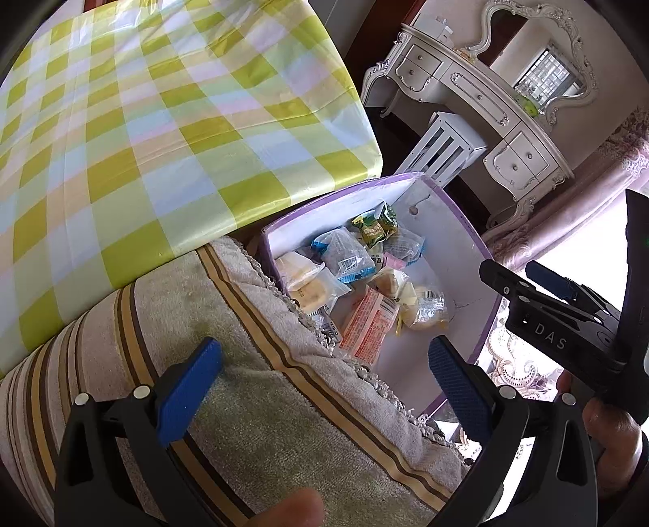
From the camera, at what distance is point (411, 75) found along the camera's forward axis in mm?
982

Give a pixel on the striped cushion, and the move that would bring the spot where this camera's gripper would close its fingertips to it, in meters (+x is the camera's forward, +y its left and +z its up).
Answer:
(252,365), offset (-0.021, 0.035, -0.011)

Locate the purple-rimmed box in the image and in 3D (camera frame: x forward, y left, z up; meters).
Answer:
(467, 227), at (0.366, -0.236, 0.071)

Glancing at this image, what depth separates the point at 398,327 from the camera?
34.6cm

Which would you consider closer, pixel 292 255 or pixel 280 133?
pixel 280 133

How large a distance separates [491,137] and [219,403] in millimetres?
1571

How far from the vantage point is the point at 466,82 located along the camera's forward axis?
828 millimetres

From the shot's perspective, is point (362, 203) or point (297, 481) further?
point (362, 203)

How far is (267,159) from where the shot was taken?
8.95 inches

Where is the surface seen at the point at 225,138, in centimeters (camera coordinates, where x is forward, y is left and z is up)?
(22.2, 10.5, 13.9)

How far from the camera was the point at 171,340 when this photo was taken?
4.05 inches

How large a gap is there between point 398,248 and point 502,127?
1074mm

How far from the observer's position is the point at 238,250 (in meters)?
0.208

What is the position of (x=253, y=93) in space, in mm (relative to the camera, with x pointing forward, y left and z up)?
(270, 99, 241)

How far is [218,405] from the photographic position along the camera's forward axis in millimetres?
88

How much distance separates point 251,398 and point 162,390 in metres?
0.040

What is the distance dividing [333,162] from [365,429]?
0.826 ft

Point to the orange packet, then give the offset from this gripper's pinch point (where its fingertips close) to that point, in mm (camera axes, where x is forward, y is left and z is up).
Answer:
[367,324], offset (161, -51, -31)

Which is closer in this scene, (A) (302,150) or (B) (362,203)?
(A) (302,150)

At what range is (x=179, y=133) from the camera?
0.205 metres
